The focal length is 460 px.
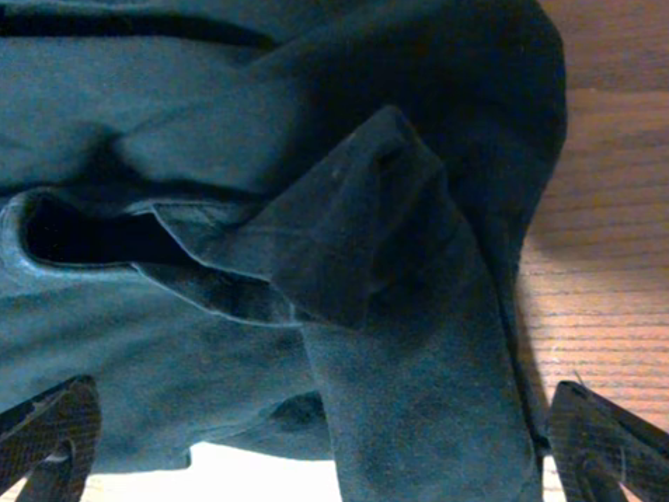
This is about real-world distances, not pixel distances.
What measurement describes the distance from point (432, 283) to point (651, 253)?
0.216 ft

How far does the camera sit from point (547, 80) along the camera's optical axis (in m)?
0.121

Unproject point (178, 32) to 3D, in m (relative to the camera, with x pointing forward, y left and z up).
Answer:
(0.136, 0.047, 0.066)

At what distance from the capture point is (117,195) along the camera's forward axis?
14.8 cm

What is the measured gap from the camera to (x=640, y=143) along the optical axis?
0.122 meters

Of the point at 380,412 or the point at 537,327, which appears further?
the point at 537,327

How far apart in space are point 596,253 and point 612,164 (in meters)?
0.025

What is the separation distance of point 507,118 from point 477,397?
0.075 meters

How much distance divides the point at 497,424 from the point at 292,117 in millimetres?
102

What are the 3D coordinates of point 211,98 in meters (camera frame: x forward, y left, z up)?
(0.139, 0.038, 0.047)

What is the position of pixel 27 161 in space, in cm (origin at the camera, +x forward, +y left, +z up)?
(15.7, 10.9, 3.1)

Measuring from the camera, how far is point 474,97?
127 millimetres

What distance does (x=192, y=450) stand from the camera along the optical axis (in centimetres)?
17.1

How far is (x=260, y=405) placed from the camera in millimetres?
149

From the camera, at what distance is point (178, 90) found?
0.455 feet

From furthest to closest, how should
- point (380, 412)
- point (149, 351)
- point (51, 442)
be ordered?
point (149, 351), point (380, 412), point (51, 442)

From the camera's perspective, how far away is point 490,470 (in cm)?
11.8

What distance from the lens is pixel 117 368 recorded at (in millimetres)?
160

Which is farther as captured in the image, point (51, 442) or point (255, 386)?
point (255, 386)

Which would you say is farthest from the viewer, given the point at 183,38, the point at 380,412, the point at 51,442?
the point at 183,38

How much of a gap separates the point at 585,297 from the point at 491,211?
40mm

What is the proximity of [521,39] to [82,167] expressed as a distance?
14.3 cm
